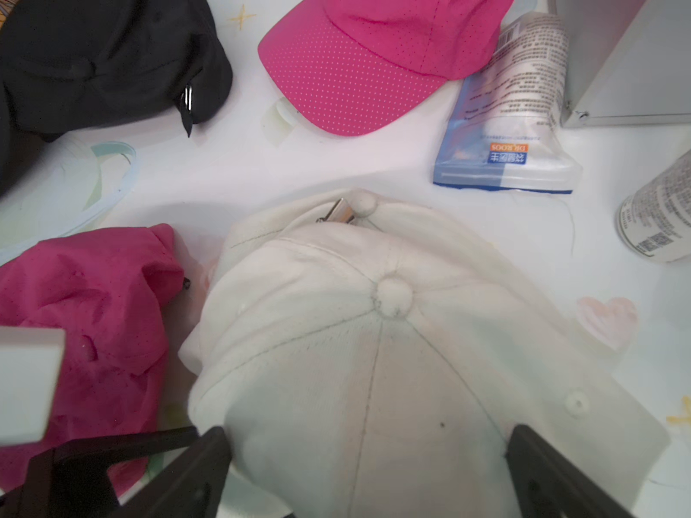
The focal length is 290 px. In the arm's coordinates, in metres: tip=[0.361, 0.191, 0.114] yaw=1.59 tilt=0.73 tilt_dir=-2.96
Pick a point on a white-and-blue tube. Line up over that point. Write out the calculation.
White-and-blue tube: pixel (506, 113)
Going straight down, the gripper lands at: (392, 393)
Gap right in the picture ≈ 0.083 m
Gap up in the picture ≈ 0.174 m
Picture right, in the arm's axes = (cos(yaw), sin(yaw)) = (cos(1.59), sin(1.59)) = (-0.019, 1.000)
Picture up, in the arm's axes = (-sin(yaw), cos(yaw)) = (-1.000, -0.019)
Move = gap right × picture right + gap up × picture up = 0.083 × (-0.019, 1.000) + 0.174 × (-1.000, -0.019) = (-0.176, 0.080) m
New position = tip + move = (0.361, 0.191) + (-0.176, 0.080) = (0.185, 0.271) m
Length of the move = √((-0.176)² + 0.080²) = 0.193 m
Lined up before moving (within 0.02 m)? 0.193 ≥ 0.02, so no
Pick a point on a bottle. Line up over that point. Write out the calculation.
Bottle: pixel (687, 193)
Going straight down, the gripper lands at: (392, 393)
Gap right in the picture ≈ 0.155 m
Gap up in the picture ≈ 0.099 m
Picture right, in the arm's axes = (cos(yaw), sin(yaw)) = (cos(1.59), sin(1.59)) = (-0.019, 1.000)
Picture up, in the arm's axes = (-sin(yaw), cos(yaw)) = (-1.000, -0.019)
Move = gap right × picture right + gap up × picture up = 0.155 × (-0.019, 1.000) + 0.099 × (-1.000, -0.019) = (-0.102, 0.153) m
New position = tip + move = (0.361, 0.191) + (-0.102, 0.153) = (0.259, 0.344) m
Length of the move = √((-0.102)² + 0.153²) = 0.184 m
Lined up before moving (within 0.02 m)? 0.184 ≥ 0.02, so no
